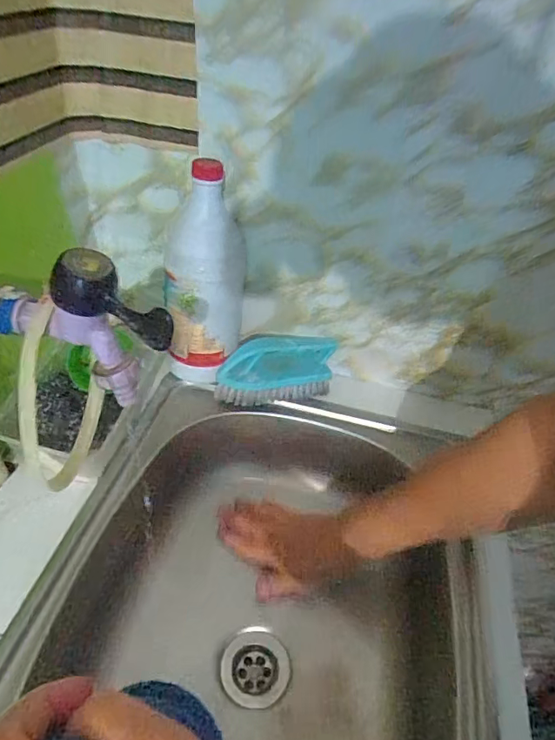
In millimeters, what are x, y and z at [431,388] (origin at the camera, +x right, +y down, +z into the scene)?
(195, 24, 625)

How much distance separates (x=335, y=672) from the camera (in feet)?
1.634

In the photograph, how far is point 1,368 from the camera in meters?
0.439

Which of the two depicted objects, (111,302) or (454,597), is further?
(454,597)

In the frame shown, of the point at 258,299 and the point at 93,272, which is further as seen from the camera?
the point at 258,299

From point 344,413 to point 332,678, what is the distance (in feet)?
0.910

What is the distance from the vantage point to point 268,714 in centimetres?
47.4

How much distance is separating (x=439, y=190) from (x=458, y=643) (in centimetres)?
40.5

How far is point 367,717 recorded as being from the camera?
46.8 centimetres

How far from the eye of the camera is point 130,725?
17.0cm

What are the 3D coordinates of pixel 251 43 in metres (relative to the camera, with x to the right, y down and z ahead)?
(-0.022, -0.281, 0.426)

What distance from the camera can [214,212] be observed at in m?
0.485

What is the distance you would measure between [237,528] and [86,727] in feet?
1.399

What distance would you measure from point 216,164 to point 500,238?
288 mm

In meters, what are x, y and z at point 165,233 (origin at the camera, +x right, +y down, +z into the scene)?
(-0.133, -0.162, 0.591)

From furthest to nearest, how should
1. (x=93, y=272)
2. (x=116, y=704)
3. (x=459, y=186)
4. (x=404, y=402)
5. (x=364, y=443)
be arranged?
(x=404, y=402) → (x=364, y=443) → (x=459, y=186) → (x=93, y=272) → (x=116, y=704)

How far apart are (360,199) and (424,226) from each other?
0.071m

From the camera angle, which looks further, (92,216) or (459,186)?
(92,216)

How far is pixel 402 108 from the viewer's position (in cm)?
43.9

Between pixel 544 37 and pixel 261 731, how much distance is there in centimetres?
64.5

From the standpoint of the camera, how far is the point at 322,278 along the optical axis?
0.567 meters

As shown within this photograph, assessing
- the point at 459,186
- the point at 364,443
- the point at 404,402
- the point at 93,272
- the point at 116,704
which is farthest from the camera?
the point at 404,402

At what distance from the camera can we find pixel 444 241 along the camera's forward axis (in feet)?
1.662
